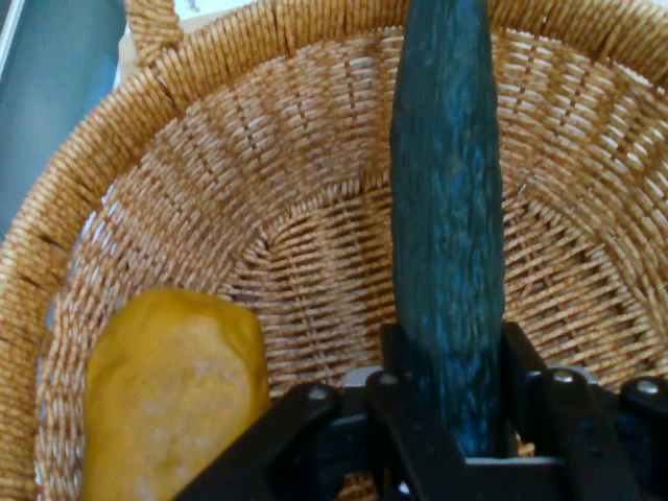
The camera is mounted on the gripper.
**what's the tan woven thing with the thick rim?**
A wicker-style basket

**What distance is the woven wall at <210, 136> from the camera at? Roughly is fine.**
about 248 mm

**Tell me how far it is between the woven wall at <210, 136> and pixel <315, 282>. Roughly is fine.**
about 72 mm

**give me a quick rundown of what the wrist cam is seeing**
The camera looks down into a round tan woven basket. A long dark green cucumber is at the black gripper fingers, and a lumpy mustard-yellow object sits at the lower left. Part of a blue-grey surface shows outside the basket at the top left.

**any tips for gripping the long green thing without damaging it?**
Grip gently around the middle, don't squeeze hard

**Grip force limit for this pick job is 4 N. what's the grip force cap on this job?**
4 N

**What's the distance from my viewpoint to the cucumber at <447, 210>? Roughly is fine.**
about 161 mm

